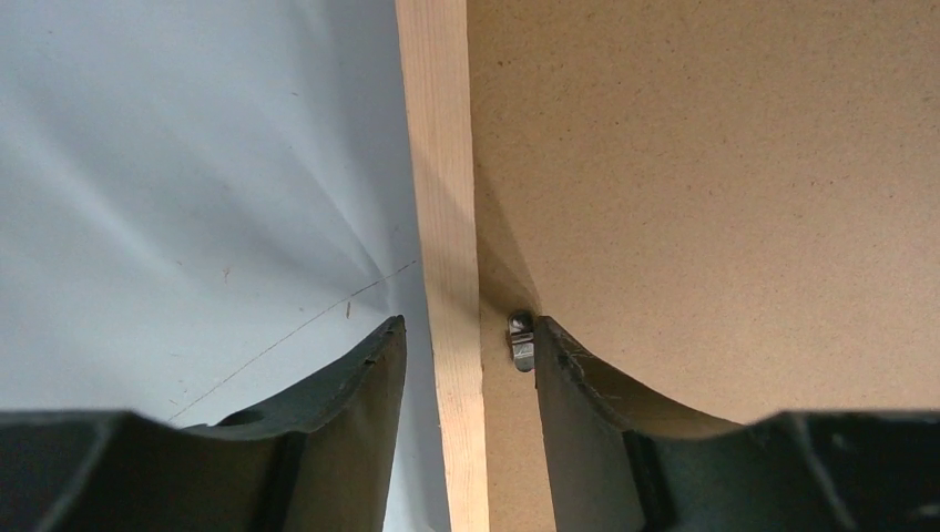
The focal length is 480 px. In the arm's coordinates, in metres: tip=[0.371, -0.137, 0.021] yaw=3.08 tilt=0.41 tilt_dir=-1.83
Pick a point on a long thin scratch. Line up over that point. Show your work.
Long thin scratch: at (409, 265)
Where the gripper would land: (468, 327)
Error right in the picture ~ -0.017 m
Error up in the picture ~ 0.018 m
Picture right, in the arm's axes = (cos(yaw), sin(yaw)) = (cos(3.08), sin(3.08)) = (-0.998, 0.062)
Picture up, in the arm's axes = (-sin(yaw), cos(yaw)) = (-0.062, -0.998)
Move = error right * picture right + error up * picture up = -0.017 * (-0.998, 0.062) + 0.018 * (-0.062, -0.998) = (0.016, -0.019) m
New position = tip + move = (0.371, -0.137) + (0.016, -0.019) = (0.387, -0.156) m
Length of the move = sqrt(0.016**2 + (-0.019)**2) = 0.025 m
Already lined up (within 0.02 m)? 0.025 >= 0.02, so no
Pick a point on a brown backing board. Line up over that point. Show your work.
Brown backing board: at (706, 133)
Where the gripper would land: (468, 327)
Error right in the picture ~ 0.066 m
Error up in the picture ~ 0.058 m
Picture right, in the arm's axes = (cos(yaw), sin(yaw)) = (cos(3.08), sin(3.08)) = (-0.998, 0.062)
Picture up, in the arm's axes = (-sin(yaw), cos(yaw)) = (-0.062, -0.998)
Move = error right * picture right + error up * picture up = 0.066 * (-0.998, 0.062) + 0.058 * (-0.062, -0.998) = (-0.069, -0.054) m
New position = tip + move = (0.371, -0.137) + (-0.069, -0.054) = (0.302, -0.191) m
Length of the move = sqrt((-0.069)**2 + (-0.054)**2) = 0.088 m
Already lined up (within 0.02 m)? 0.088 >= 0.02, so no
